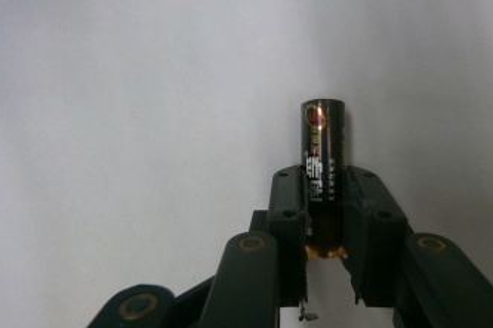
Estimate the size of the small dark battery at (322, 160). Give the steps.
Physical size: about 4.4 cm
Opposite edges: (322, 99), (322, 256)
Apparent size = 256 - 99 = 157 px
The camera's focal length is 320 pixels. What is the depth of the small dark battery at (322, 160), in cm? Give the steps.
Depth = focal length * physical size / apparent size = 320 * 4.4 / 157 = 9.0 cm
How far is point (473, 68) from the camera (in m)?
0.11
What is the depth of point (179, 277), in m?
0.11
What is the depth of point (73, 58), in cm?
11.4
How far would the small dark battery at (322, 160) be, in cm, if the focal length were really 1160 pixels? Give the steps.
Depth = focal length * physical size / apparent size = 1160 * 4.4 / 157 = 32.5 cm
